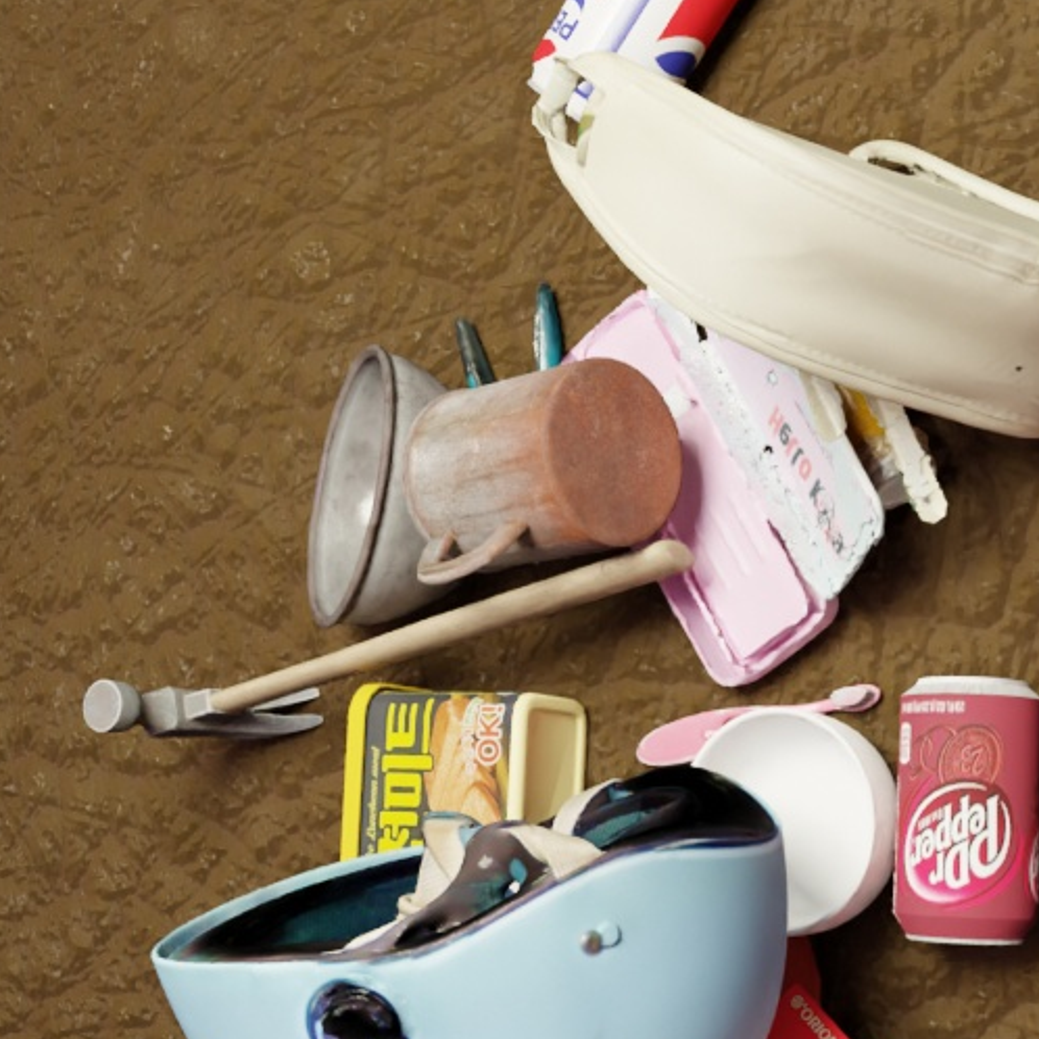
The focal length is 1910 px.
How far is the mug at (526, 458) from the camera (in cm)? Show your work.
Endpoints: (403, 494), (680, 439)
Real span ≈ 13.1 cm
Span in the image = √((680 − 403)² + (494 − 439)²) = 282 px
Depth = focal length × real span ÷ span in the image = 1910 × 13.1 ÷ 282 = 88.7 cm
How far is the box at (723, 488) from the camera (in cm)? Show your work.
Endpoints: (641, 290), (814, 638)
Real span ≈ 18.6 cm
Span in the image = √((814 − 641)² + (638 − 290)²) = 389 px
Depth = focal length × real span ÷ span in the image = 1910 × 18.6 ÷ 389 = 91.3 cm
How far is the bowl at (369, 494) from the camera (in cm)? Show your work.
Endpoints: (380, 347), (376, 625)
Real span ≈ 14.3 cm
Span in the image = √((380 − 376)² + (625 − 347)²) = 278 px
Depth = focal length × real span ÷ span in the image = 1910 × 14.3 ÷ 278 = 98.2 cm
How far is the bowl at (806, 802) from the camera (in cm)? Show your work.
Endpoints: (746, 711), (858, 915)
Real span ≈ 10.8 cm
Span in the image = √((858 − 746)² + (915 − 711)²) = 233 px
Depth = focal length × real span ÷ span in the image = 1910 × 10.8 ÷ 233 = 88.5 cm
